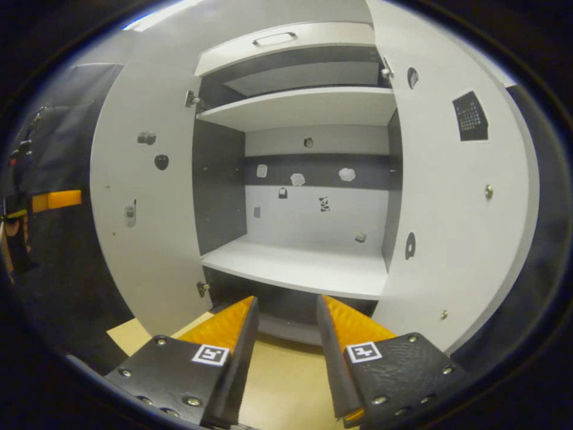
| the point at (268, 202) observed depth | 58.9 cm. |
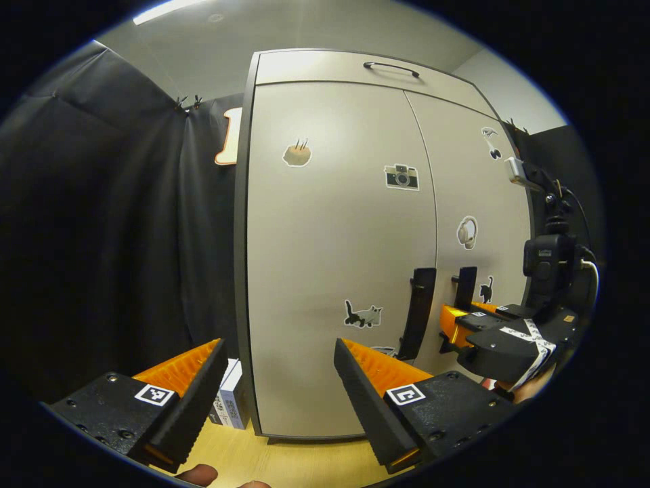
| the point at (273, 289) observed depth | 26.3 cm. |
